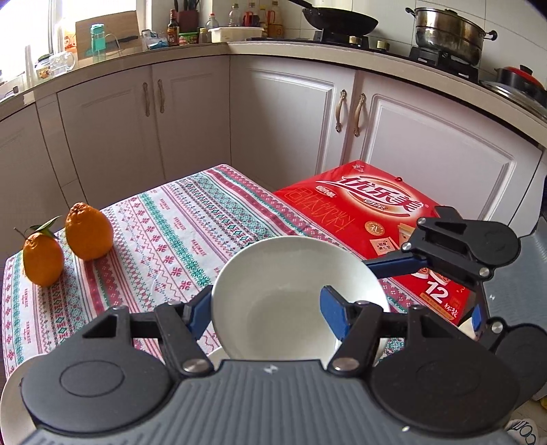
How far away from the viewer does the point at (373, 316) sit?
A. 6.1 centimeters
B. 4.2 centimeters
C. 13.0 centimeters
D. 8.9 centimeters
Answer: D
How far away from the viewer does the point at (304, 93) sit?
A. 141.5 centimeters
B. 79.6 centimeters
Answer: B
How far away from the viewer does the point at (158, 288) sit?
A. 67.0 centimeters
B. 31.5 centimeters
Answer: B
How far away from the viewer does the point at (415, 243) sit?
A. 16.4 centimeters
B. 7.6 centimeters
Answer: A
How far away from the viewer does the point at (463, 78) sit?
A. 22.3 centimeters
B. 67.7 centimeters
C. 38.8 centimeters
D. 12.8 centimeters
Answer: C
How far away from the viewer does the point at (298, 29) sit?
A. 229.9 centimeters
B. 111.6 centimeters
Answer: B
